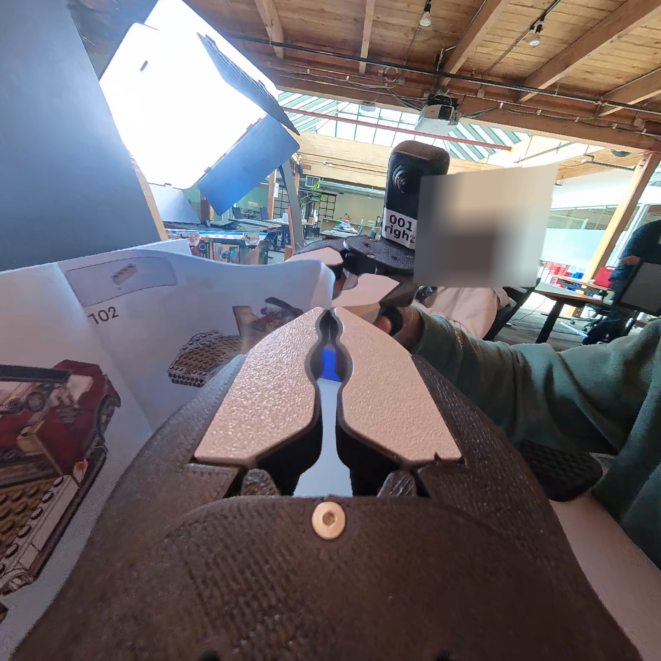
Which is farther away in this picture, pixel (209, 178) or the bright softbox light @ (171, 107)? Pixel (209, 178).
